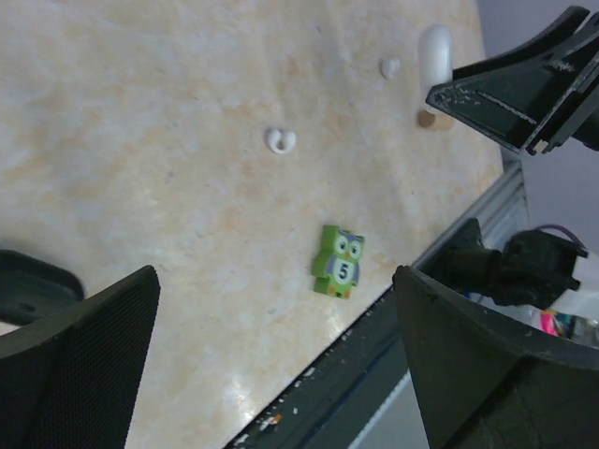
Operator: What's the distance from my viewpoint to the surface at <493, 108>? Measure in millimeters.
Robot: 312 mm
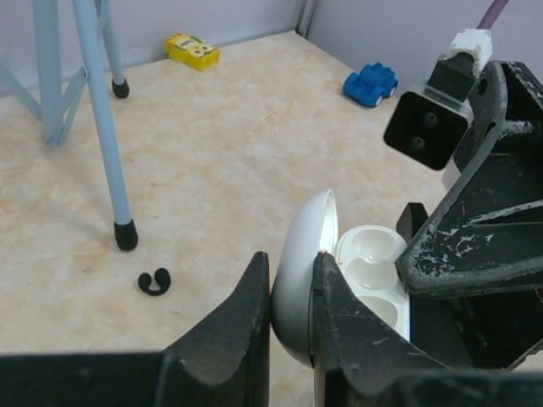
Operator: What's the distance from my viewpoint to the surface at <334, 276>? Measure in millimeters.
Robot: 122 mm
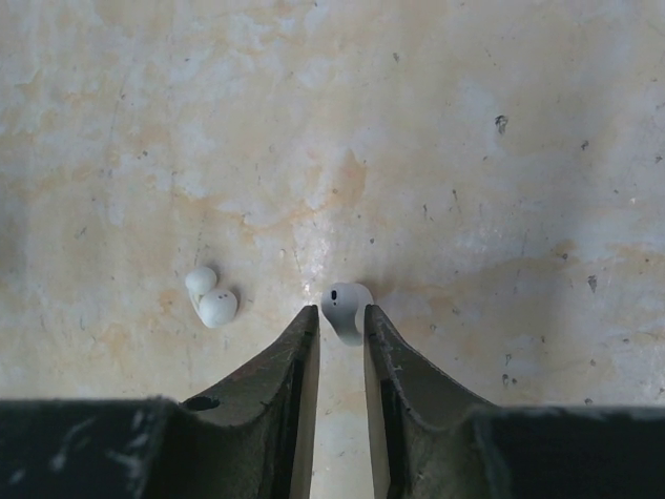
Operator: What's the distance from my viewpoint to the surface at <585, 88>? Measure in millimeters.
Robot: 130 mm
